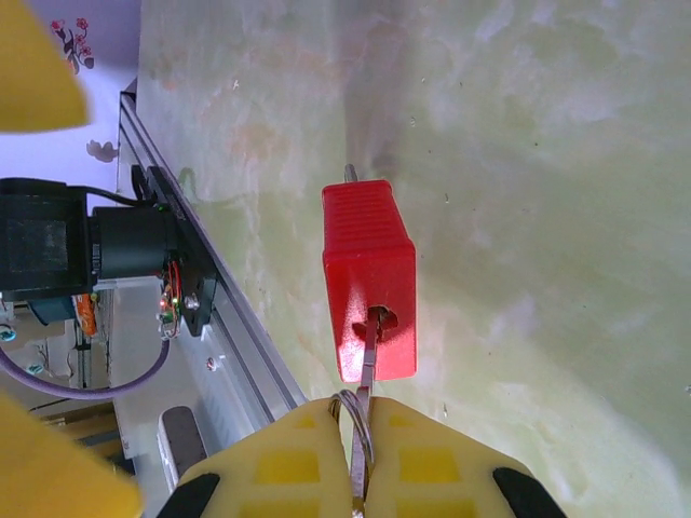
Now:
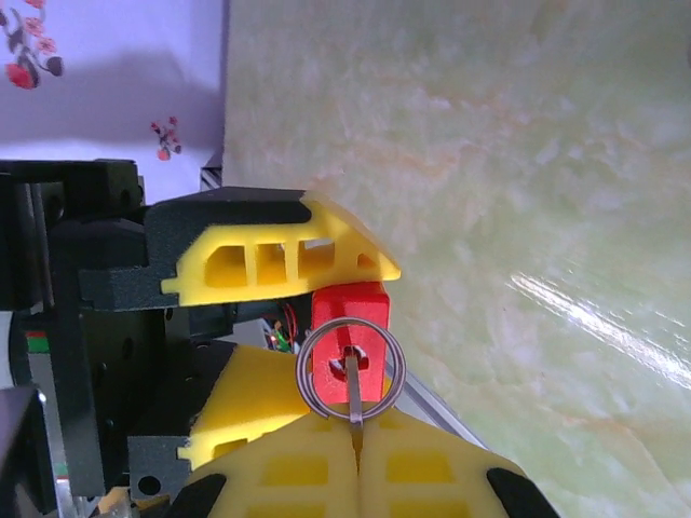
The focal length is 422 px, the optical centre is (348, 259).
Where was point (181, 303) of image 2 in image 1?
moved
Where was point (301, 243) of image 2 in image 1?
moved
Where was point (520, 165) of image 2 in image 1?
[451, 49]
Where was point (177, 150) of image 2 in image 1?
[88, 64]
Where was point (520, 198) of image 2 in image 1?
[445, 107]
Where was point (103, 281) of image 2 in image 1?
moved
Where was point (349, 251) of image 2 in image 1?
moved
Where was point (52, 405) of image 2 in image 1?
out of view
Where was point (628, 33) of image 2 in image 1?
out of view
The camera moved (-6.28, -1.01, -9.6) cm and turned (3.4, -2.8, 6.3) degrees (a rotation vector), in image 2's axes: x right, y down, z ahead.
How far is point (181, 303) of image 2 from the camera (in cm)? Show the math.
Match in image 1: it moved, so can't triangulate
Depth ≈ 10.1 cm
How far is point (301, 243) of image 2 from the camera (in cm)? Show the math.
Match in image 1: it moved, so can't triangulate
Depth ≈ 11.2 cm
